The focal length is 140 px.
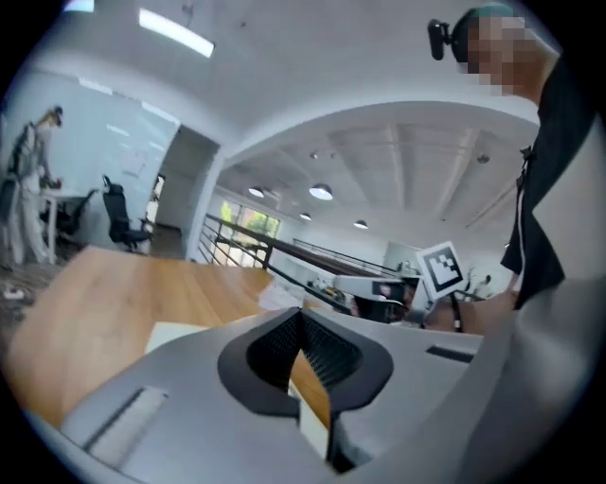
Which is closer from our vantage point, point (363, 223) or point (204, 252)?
point (204, 252)

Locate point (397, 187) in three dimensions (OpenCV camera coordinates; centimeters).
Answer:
(320.6, -172.5, 404.1)

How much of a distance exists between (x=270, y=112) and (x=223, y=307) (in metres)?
2.715

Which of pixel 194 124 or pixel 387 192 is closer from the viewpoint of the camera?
pixel 194 124

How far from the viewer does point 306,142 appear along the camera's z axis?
128.47 inches

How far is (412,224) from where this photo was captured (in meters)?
5.011

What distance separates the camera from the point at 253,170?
553.0 centimetres

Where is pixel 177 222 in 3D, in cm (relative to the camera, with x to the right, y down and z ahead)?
(-439.2, -60.6, 415.8)

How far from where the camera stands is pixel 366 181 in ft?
14.325

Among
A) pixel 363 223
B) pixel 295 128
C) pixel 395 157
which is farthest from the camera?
pixel 363 223

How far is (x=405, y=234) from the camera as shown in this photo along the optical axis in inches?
204.06

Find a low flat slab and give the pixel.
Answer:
(181, 334)

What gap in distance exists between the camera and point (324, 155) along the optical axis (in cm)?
360.5

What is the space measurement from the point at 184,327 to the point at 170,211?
5.726 m

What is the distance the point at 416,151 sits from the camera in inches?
92.91

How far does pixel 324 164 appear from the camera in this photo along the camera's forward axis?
408.3cm

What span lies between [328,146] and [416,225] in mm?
4745

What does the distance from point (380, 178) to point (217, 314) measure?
499.1 cm
